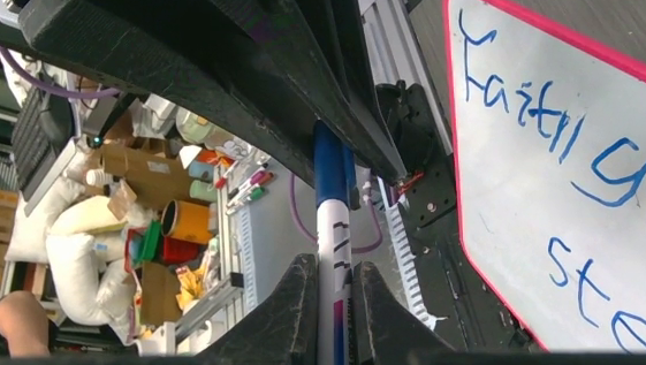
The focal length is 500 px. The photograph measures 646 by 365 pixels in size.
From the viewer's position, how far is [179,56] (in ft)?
0.492

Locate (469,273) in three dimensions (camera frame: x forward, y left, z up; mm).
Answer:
(548, -165, -102)

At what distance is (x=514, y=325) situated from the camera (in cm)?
48.8

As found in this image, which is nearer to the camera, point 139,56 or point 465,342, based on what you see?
point 139,56

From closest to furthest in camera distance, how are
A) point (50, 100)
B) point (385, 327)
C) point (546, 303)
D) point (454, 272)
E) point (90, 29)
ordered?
point (385, 327), point (90, 29), point (546, 303), point (454, 272), point (50, 100)

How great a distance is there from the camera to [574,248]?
0.322m

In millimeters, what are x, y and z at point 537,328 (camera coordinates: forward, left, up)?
(428, -192, -130)

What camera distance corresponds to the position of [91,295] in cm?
321.3

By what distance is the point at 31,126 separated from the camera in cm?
87.4

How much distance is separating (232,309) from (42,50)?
88.4 cm

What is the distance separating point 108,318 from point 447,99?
10.405 feet

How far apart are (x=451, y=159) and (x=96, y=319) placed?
10.574 ft

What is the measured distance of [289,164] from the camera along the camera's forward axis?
0.588ft

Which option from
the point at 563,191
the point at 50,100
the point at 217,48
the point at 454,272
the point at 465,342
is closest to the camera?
the point at 217,48

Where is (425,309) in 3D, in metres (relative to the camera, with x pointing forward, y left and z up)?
(0.582, -0.123, -0.151)

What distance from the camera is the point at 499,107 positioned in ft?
1.117

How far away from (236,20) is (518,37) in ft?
0.669

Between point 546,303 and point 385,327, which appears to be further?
point 546,303

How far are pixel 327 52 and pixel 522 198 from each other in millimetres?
243

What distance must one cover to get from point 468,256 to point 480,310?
62 mm

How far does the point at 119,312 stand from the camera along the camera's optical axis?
3.240 metres

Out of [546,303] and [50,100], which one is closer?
[546,303]

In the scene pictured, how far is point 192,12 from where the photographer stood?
15.8 centimetres
